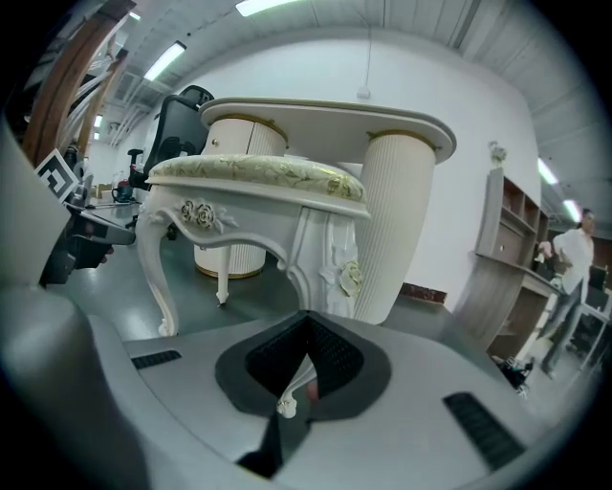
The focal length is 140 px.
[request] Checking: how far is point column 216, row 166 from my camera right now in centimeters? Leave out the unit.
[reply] 12
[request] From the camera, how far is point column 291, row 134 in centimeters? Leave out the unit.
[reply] 56
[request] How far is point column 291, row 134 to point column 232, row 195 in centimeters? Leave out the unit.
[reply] 63
